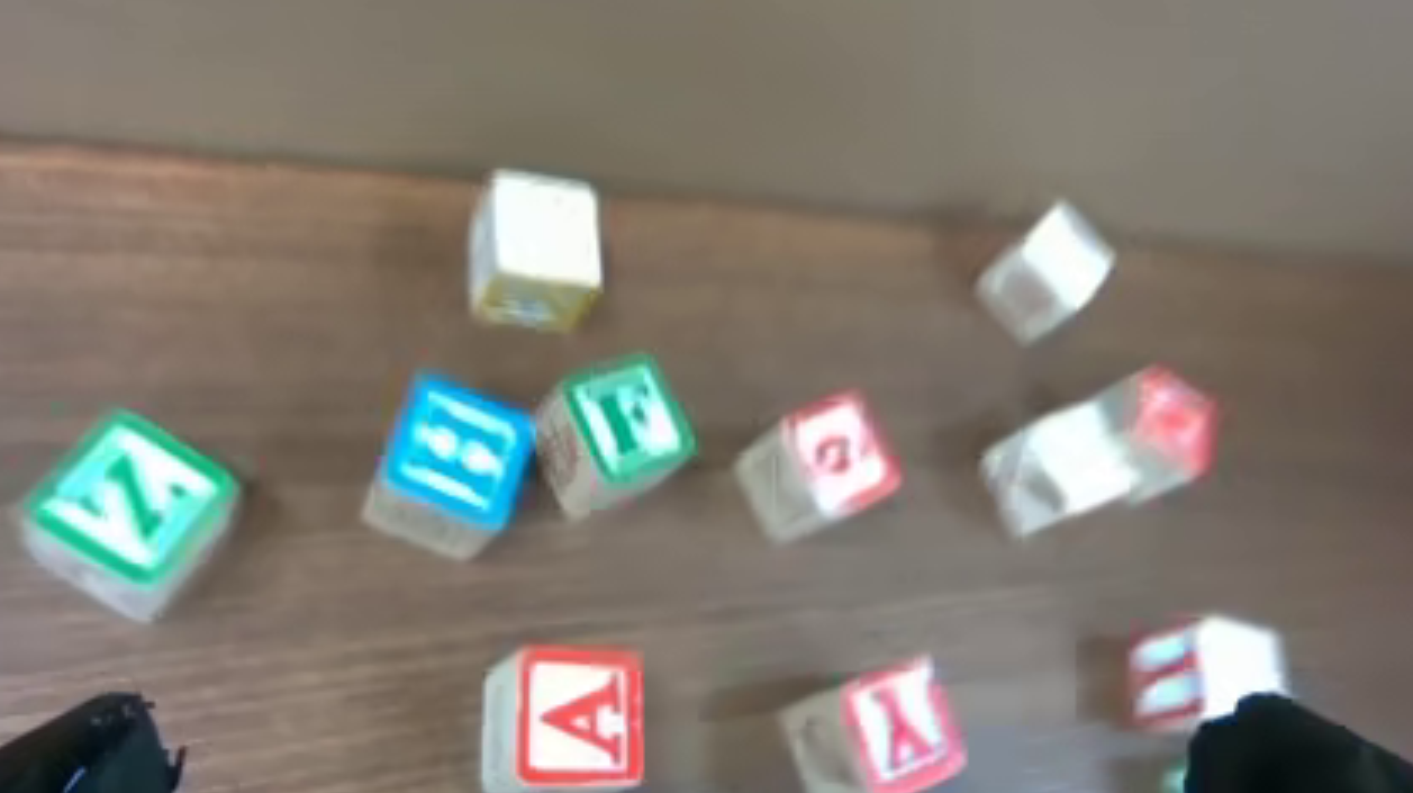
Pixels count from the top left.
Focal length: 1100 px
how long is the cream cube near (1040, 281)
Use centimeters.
roughly 4.7 centimetres
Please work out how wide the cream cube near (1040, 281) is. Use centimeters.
roughly 3.1 centimetres
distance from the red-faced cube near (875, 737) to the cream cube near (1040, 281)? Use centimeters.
roughly 18.1 centimetres
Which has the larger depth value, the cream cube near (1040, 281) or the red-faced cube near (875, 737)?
the cream cube
